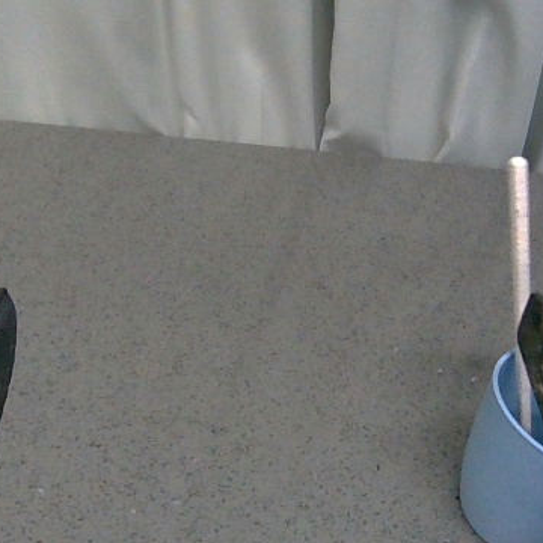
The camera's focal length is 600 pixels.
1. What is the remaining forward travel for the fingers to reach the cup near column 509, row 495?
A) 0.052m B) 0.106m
B) 0.106m
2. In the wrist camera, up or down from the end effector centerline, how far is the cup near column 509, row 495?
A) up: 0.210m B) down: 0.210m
B) down: 0.210m
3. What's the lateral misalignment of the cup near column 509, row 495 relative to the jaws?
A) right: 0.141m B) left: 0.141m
A) right: 0.141m
